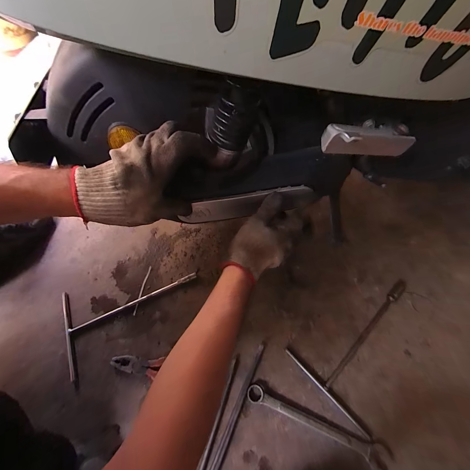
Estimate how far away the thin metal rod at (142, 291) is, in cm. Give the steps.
Opposite edges: (150, 266), (133, 315)
Real span parallel to the image plane ≈ 12.7 cm
Span in pixels = √((150 - 133)² + (315 - 266)²) = 52 px
Focal length ≈ 220 px
Depth = focal length × real span / span in pixels = 220 × 12.7 / 52 = 53.7 cm
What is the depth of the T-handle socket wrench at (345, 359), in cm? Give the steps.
Opposite edges: (403, 279), (368, 440)
Real span parallel to the image plane ≈ 35.1 cm
Span in pixels = √((403 - 368)² + (440 - 279)²) = 165 px
Depth = focal length × real span / span in pixels = 220 × 35.1 / 165 = 46.8 cm
